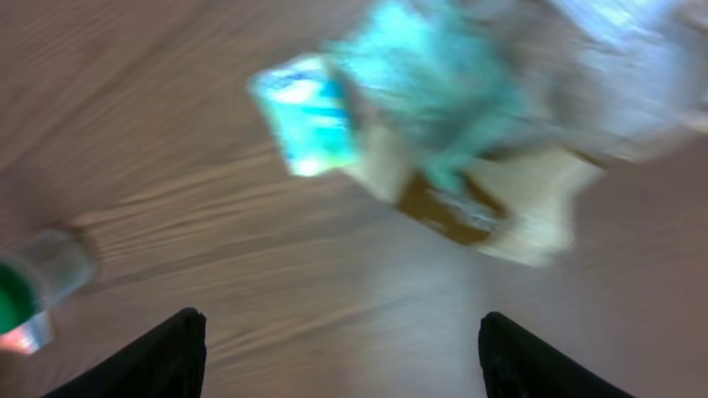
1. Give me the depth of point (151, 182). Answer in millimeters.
315 millimeters.
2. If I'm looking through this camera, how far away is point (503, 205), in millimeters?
217 millimeters.
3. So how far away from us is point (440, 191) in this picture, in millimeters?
234 millimeters.
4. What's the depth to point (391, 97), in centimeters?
23 centimeters.
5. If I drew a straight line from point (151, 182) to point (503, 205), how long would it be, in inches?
11 inches.
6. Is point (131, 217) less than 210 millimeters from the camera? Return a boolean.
False
